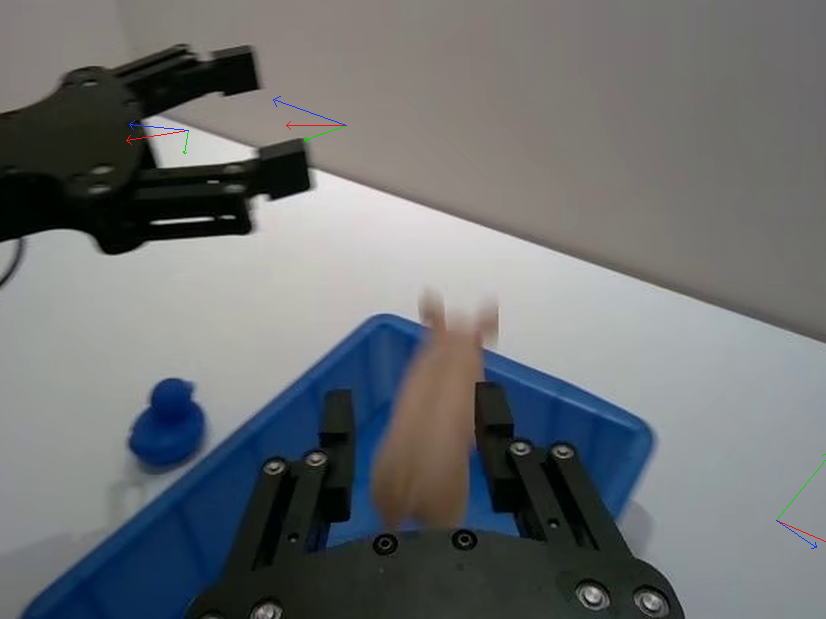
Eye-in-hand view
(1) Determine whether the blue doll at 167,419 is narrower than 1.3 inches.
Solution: No
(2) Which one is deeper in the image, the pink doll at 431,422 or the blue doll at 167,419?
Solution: The blue doll
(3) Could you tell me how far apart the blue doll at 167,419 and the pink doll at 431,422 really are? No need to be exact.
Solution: 10 inches
